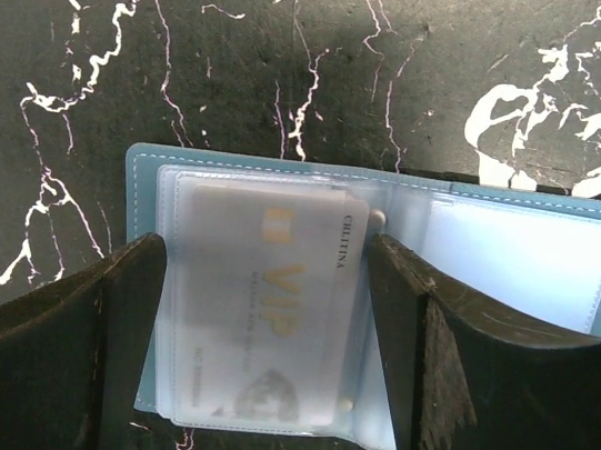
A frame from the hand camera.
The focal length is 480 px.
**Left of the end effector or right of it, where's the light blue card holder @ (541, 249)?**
right

